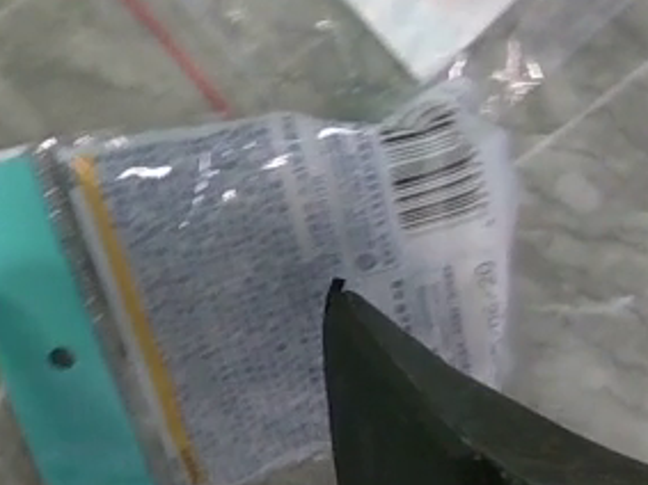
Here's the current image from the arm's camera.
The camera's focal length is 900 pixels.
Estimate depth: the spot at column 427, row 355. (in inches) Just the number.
4.6

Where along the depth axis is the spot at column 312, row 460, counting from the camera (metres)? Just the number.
0.183

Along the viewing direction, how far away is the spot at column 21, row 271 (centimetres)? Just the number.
15.0

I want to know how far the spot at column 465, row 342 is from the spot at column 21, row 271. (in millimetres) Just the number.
79

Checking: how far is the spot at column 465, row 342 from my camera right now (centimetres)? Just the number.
16.5

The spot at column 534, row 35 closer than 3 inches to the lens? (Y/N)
N

